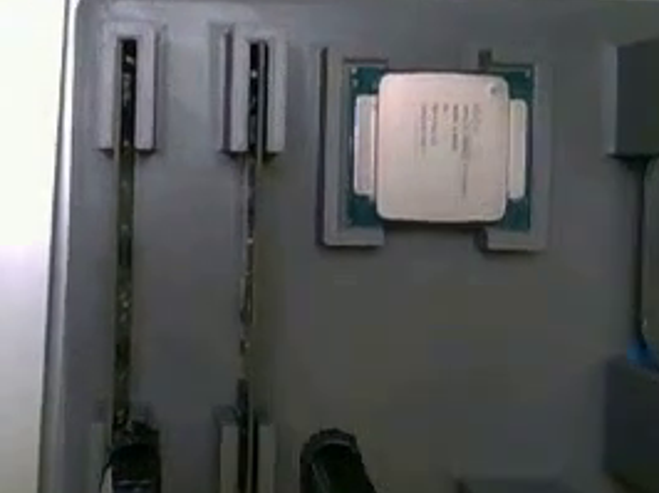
What is the depth value of the square processor chip located at (x=442, y=149)? 28.1 centimetres
How far away does the ram located at (x=248, y=291) sit from the point where this was shot? 28.4 centimetres
How far does the camera sit from the grey holder tray located at (x=424, y=392)? 30.0 centimetres
Point (x=187, y=11) — depth? 27.9 centimetres
How far does point (x=231, y=350) lie from the point of view of this shot? 28.6 centimetres
Distance of the square processor chip located at (x=442, y=149) relative to point (x=97, y=169)? 9.8 centimetres
How far into the scene is point (x=122, y=253), counting from the camera? 27.7 centimetres
camera to point (x=97, y=169) distance pls 27.7 centimetres
